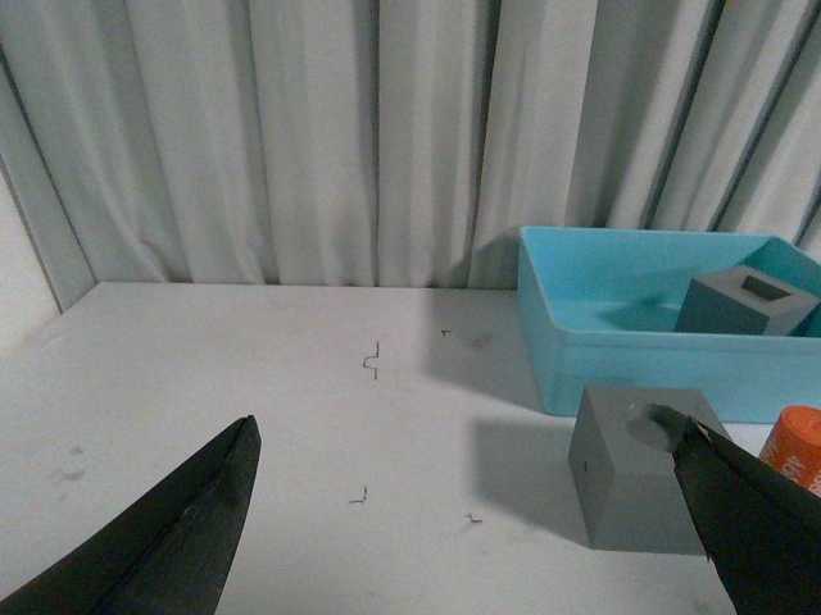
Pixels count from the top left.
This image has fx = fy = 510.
[request] is the gripper right of the square-recess cube near 606,481
Reply YES or NO.
[reply] NO
[request] pointing at the orange cylinder: required horizontal and vertical move
[reply] right: 25.9 centimeters, then down: 19.0 centimeters
[request] What vertical offset, in the gripper frame, lies between the square-recess cube near 606,481 and the gripper's approach axis?
[reply] down: 19.6 centimeters
[request] What's the distance to the square-recess cube near 606,481 from the camera position?
[reply] 34.0 centimeters
